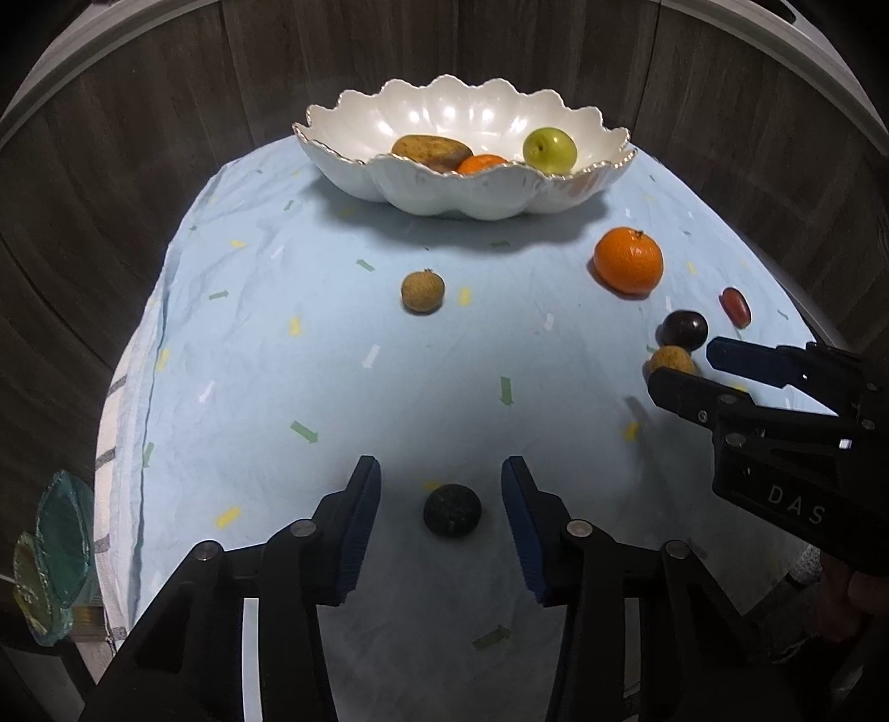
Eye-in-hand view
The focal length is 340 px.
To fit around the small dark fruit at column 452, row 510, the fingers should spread 0.022m.
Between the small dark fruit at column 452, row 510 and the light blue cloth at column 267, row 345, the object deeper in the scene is the light blue cloth.
